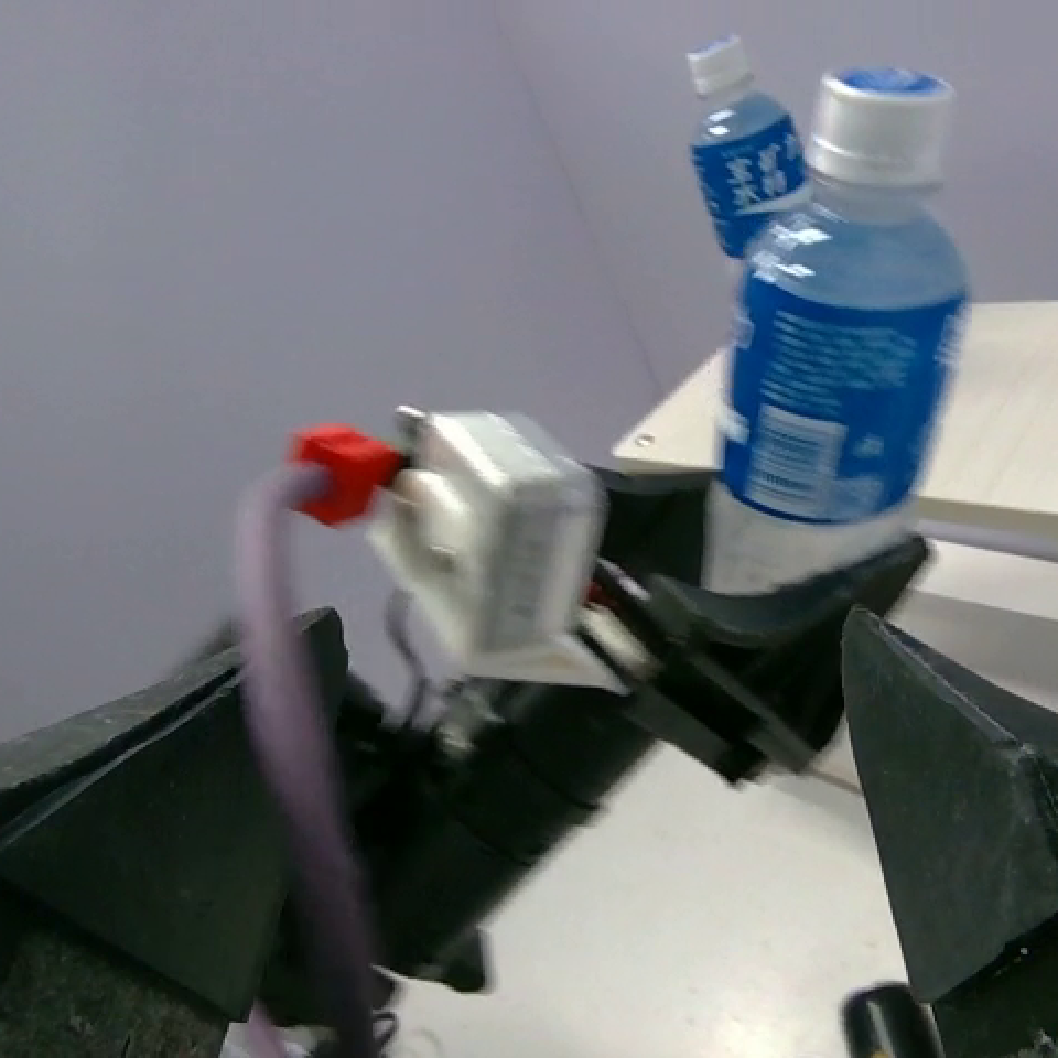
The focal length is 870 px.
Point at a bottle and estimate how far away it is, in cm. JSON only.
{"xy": [849, 309], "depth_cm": 21.8}
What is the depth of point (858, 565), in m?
0.27
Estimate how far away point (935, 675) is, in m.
0.11
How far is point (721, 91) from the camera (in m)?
0.48
